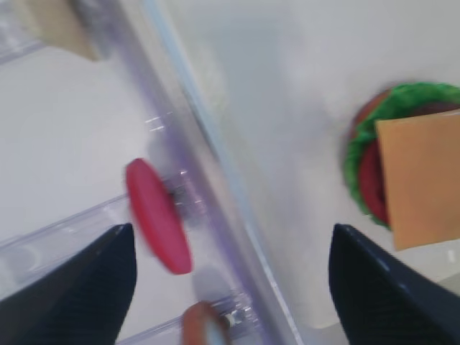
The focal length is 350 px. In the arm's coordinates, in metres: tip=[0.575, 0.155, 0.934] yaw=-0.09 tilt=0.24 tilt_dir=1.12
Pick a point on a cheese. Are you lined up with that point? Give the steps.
Cheese: pixel (420, 184)
Going straight down, the gripper lands at: (213, 164)
Offset right in the picture ≈ 0.127 m
Offset up in the picture ≈ -0.005 m
Picture right, in the arm's axes = (cos(yaw), sin(yaw)) = (cos(-0.09), sin(-0.09)) = (0.996, -0.090)
Picture up, in the arm's axes = (-sin(yaw), cos(yaw)) = (0.090, 0.996)
Move = offset right × picture right + offset up × picture up = 0.127 × (0.996, -0.090) + (-0.005) × (0.090, 0.996) = (0.126, -0.016) m
New position = tip + move = (0.575, 0.155) + (0.126, -0.016) = (0.701, 0.139) m
Length of the move = √(0.126² + (-0.016)²) = 0.127 m
Lined up (within 0.02 m)? 0.127 ≥ 0.02, so no
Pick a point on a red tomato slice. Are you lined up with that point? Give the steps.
Red tomato slice: pixel (157, 215)
Going straight down, the gripper lands at: (213, 164)
Offset right in the picture ≈ -0.037 m
Offset up in the picture ≈ -0.021 m
Picture right, in the arm's axes = (cos(yaw), sin(yaw)) = (cos(-0.09), sin(-0.09)) = (0.996, -0.090)
Picture up, in the arm's axes = (-sin(yaw), cos(yaw)) = (0.090, 0.996)
Move = offset right × picture right + offset up × picture up = -0.037 × (0.996, -0.090) + (-0.021) × (0.090, 0.996) = (-0.039, -0.018) m
New position = tip + move = (0.575, 0.155) + (-0.039, -0.018) = (0.536, 0.137) m
Length of the move = √((-0.039)² + (-0.018)²) = 0.043 m
Lined up (within 0.02 m)? 0.043 ≥ 0.02, so no
